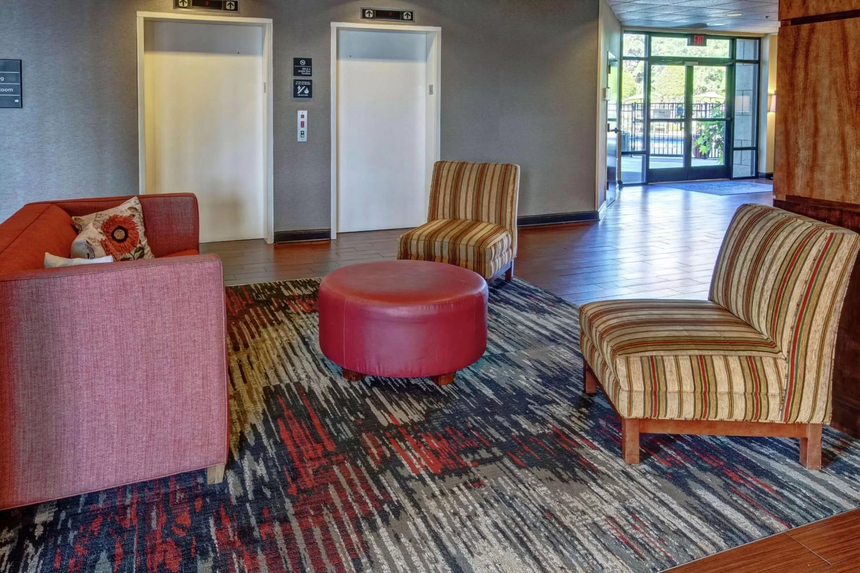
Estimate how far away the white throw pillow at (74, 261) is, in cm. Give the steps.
Endpoints: (43, 260), (113, 260)
Physical span ≈ 26.1 cm
Span in the image = 113 − 43 = 70 px
Focal length ≈ 730 px
Distance = focal length × physical span ÷ span in the image = 730 × 26.1 ÷ 70 = 272.2 cm
